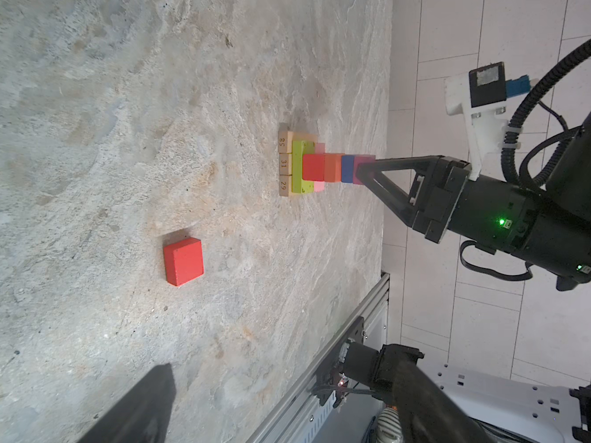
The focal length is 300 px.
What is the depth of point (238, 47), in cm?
29.7
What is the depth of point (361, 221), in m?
0.63
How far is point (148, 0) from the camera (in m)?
0.22
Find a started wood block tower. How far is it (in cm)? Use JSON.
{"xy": [310, 167], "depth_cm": 35.7}
